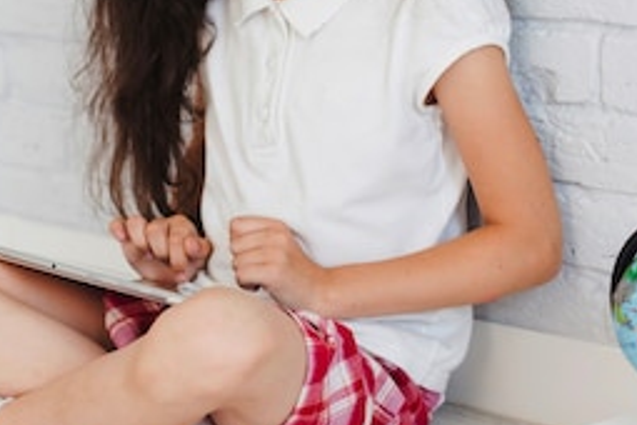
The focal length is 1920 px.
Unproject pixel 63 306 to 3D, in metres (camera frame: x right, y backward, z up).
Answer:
(-0.24, -1.79, -0.09)

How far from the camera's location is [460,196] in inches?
68.4

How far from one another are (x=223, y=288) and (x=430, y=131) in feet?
0.93

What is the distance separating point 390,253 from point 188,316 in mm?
278

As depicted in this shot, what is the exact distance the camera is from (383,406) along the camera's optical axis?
1668 mm

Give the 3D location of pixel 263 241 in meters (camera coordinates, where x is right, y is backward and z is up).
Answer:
(-0.05, -1.63, -0.02)

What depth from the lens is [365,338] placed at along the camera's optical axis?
1.68 meters

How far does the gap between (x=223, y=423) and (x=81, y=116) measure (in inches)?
24.7

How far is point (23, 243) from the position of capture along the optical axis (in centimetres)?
224

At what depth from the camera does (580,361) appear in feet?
5.75

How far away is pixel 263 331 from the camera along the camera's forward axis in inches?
59.4

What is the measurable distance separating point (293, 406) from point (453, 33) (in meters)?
0.34

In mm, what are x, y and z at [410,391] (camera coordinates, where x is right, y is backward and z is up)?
(82, -1708, -157)

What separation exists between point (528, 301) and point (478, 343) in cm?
7

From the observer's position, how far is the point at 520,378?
71.1 inches

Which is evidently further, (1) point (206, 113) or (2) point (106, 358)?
(1) point (206, 113)

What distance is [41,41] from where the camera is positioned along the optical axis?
7.09ft

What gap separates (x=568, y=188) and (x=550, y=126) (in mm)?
58

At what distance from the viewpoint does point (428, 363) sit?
1.72 m
